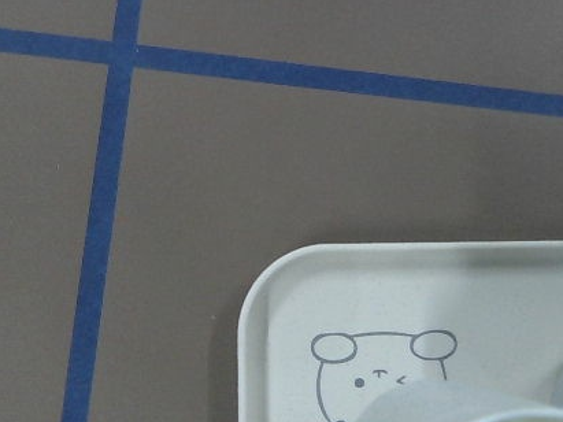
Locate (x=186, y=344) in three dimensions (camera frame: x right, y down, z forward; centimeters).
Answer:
(-3.7, 5.3, 25.4)

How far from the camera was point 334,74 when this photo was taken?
0.880 ft

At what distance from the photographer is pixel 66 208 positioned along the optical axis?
25.6 centimetres

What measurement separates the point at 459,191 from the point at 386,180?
3.2 centimetres

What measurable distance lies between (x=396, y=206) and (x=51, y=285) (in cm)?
14.2

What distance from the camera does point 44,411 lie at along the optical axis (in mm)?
249

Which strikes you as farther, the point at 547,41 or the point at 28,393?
the point at 547,41

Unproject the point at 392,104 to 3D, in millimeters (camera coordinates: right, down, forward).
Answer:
(47, -45, 269)

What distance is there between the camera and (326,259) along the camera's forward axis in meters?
0.256

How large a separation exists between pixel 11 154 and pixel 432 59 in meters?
0.178

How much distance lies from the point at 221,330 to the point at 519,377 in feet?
0.405

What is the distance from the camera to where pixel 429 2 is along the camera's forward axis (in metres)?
0.274

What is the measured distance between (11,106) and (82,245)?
0.208 ft

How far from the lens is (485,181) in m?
0.268

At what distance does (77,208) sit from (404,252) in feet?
0.434

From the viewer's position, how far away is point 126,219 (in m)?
0.257

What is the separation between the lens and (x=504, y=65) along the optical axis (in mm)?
274

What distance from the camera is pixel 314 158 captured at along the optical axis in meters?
0.265

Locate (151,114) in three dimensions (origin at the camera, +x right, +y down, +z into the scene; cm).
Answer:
(-5.3, -4.0, 26.2)

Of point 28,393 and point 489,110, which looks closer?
point 28,393
